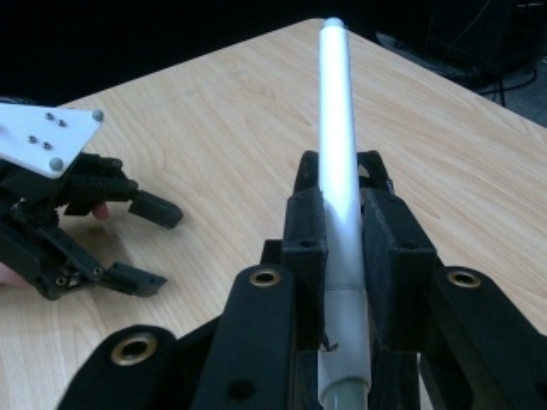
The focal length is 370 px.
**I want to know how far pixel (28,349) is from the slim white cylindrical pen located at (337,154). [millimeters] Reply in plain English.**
The actual distance between pixel (28,349) and the slim white cylindrical pen located at (337,154) is close to 274 mm.

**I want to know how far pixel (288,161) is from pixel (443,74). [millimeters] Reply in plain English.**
The actual distance between pixel (288,161) and pixel (443,74) is close to 1435 mm.

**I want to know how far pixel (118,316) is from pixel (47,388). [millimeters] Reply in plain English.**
The actual distance between pixel (118,316) and pixel (47,388) is close to 58 mm.

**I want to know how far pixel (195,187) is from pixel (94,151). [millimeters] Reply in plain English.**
The actual distance between pixel (195,187) and pixel (94,151) is close to 136 mm.

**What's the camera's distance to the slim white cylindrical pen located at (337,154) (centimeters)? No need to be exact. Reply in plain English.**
The slim white cylindrical pen located at (337,154) sits 11 cm from the camera.

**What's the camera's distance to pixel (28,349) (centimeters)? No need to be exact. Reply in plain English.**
In this image, the depth of pixel (28,349) is roughly 27 cm.

